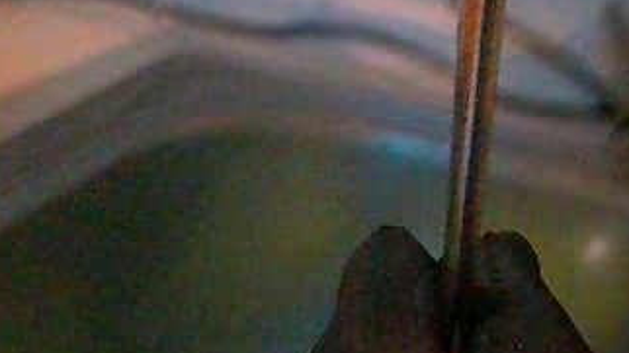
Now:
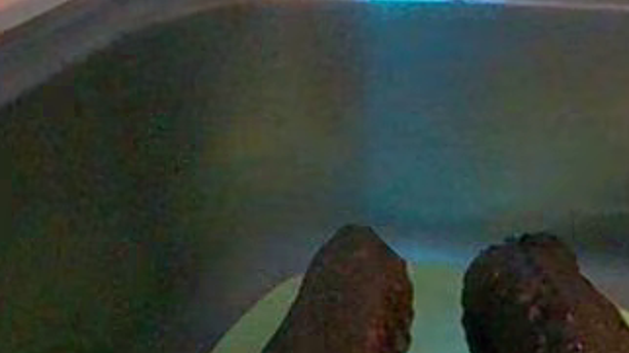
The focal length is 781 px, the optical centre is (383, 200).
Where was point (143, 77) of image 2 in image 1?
[141, 192]
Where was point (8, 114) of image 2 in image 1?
out of view
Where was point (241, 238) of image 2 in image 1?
out of view
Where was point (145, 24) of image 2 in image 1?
[154, 136]
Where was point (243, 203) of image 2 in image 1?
[216, 321]
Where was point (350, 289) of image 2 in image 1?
on the gripper
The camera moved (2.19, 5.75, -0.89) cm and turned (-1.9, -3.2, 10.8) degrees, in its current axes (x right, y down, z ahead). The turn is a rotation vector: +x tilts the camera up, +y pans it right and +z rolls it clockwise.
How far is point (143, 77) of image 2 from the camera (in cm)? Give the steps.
Same point in image 1: (141, 192)
Lens distortion: small
Without the rotation = (141, 192) rotated by (1.9, 3.2, -10.8) degrees = (188, 207)
Shift in y = 207 − 77 = 130 px
Pixels from centre = 207 − 200 = 7 px
Depth = (focal length × move down − pixels from centre × move ahead) / shift = (781 × 5.75 − 7 × (-0.89)) / 130 = (4490.75 − (-6.23)) / 130 = 4496.98 / 130 = 34.6 cm
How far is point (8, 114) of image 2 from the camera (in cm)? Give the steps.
Same point in image 1: out of view, so can't triangulate
Depth by eye ≈ 26.8 cm
